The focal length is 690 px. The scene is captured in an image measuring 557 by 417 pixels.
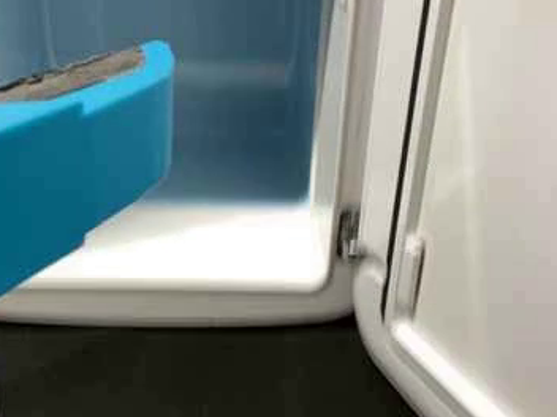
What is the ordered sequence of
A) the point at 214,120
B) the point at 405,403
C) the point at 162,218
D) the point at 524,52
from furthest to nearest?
the point at 214,120
the point at 162,218
the point at 405,403
the point at 524,52

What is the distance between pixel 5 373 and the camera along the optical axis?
14.98 inches

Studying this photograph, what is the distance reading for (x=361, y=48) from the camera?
0.34 m

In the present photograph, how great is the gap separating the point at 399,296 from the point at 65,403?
18.1cm

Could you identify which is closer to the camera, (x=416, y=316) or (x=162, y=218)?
(x=416, y=316)

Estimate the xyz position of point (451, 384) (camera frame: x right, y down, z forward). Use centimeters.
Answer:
(8.0, 8.1, 33.7)

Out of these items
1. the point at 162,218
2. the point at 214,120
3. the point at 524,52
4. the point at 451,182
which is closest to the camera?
the point at 524,52

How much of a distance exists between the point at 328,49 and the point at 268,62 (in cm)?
15.9

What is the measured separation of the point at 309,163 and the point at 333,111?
0.10m

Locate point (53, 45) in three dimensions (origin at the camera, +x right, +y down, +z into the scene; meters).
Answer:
(-0.178, -0.129, 0.527)

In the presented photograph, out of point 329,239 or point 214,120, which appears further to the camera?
point 214,120

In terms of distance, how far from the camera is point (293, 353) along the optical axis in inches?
16.01

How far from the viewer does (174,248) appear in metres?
0.43

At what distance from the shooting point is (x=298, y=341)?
41.4cm

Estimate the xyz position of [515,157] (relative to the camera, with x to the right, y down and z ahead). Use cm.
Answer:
(9.3, -2.1, 27.8)

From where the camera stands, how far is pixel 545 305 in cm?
28.1

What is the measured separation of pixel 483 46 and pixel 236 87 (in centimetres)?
30.2

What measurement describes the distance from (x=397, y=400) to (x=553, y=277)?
0.14 metres

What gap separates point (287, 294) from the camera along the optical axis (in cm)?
41.1

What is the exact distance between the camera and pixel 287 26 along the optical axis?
0.54 meters

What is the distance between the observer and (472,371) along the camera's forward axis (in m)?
0.33

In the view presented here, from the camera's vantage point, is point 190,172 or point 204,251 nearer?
point 204,251

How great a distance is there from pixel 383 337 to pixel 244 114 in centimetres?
24.9
